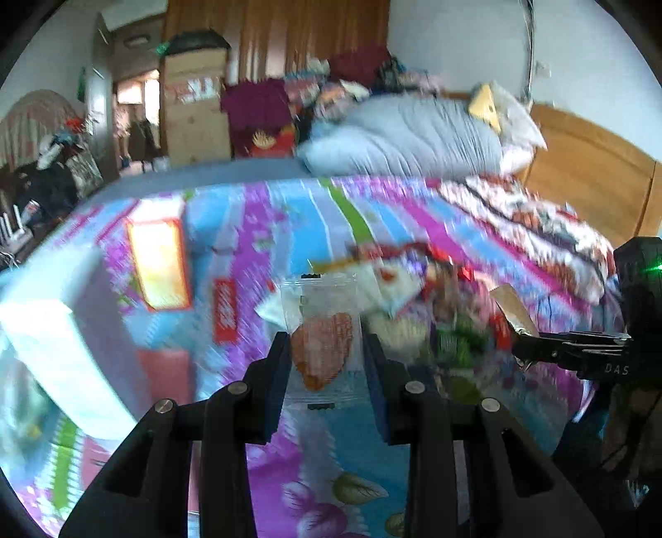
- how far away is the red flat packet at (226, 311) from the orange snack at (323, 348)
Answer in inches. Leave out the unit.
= 9.3
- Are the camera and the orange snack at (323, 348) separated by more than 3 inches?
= yep
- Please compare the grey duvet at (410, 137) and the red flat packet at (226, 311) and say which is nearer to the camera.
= red flat packet
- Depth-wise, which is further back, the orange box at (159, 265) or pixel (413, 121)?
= pixel (413, 121)
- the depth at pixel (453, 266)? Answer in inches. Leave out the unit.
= 15.1
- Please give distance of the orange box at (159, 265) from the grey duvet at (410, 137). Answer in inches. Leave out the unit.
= 37.9
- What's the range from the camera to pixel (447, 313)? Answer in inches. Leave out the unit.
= 13.0
